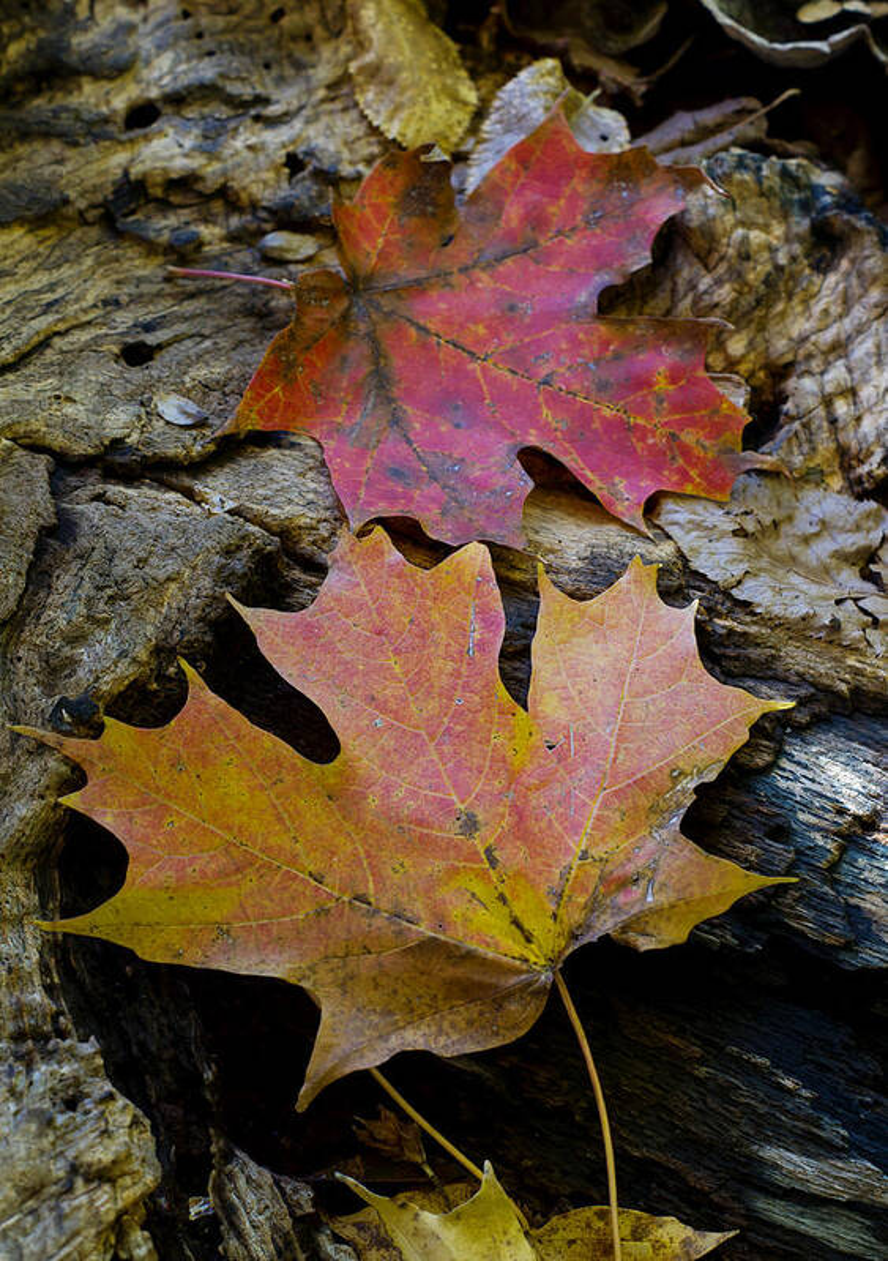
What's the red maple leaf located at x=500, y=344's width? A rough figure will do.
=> 8 cm or so.
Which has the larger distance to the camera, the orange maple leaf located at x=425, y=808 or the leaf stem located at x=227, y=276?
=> My answer is the leaf stem.
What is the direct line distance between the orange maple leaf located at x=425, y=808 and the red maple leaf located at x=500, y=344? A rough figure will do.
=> Just about 9 cm.
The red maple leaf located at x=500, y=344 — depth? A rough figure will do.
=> The depth is 22 cm.
